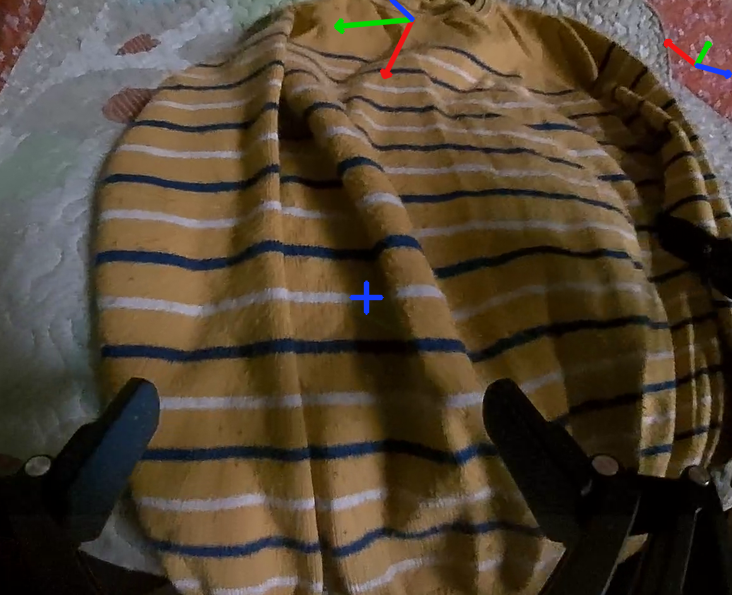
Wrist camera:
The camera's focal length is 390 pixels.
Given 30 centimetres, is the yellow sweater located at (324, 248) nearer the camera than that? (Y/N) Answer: Y
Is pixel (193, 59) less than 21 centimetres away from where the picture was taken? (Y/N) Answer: N
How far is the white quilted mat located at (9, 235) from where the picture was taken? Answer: 15.4 centimetres
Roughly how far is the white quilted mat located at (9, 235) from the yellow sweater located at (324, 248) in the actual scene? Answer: 19.2 centimetres
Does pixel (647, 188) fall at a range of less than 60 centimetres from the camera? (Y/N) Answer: Y
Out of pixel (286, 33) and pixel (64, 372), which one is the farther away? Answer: pixel (286, 33)
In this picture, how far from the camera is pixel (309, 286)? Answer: 16.0 centimetres
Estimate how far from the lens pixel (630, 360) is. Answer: 17.0 centimetres
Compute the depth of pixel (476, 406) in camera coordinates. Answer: 14.2 centimetres
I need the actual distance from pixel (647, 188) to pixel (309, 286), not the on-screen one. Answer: 30.7 centimetres
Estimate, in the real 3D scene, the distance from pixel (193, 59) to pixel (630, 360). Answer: 40.5 centimetres
